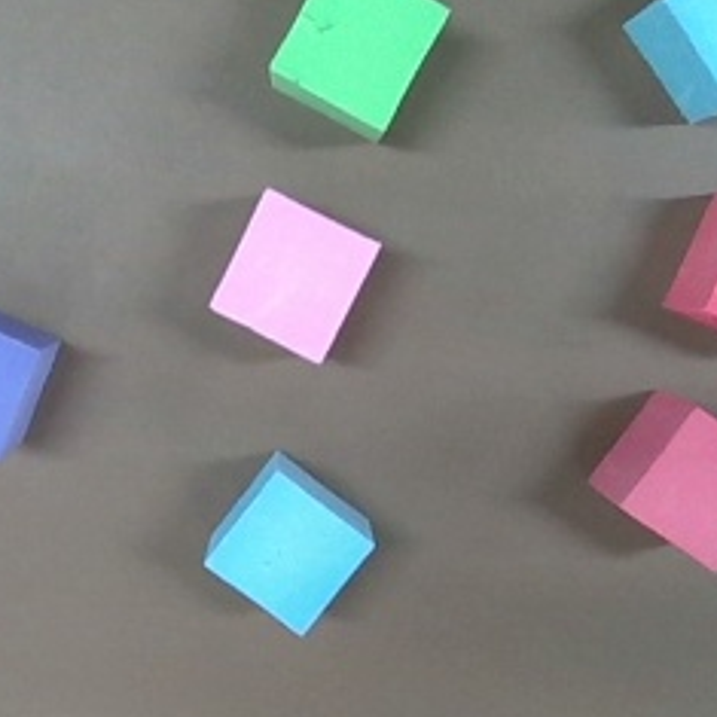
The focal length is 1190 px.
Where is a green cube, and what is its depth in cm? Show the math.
Pixel: (358, 41)
Opposite edges: (298, 12), (413, 75)
Apparent size = √((413 - 298)² + (75 - 12)²) = 131 px
Real size ≈ 5.9 cm
Distance from the camera = focal length × real size / apparent size = 1190 × 5.9 / 131 = 53.6 cm
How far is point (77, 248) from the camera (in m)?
0.611
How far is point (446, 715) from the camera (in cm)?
65.0
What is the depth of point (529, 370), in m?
0.612
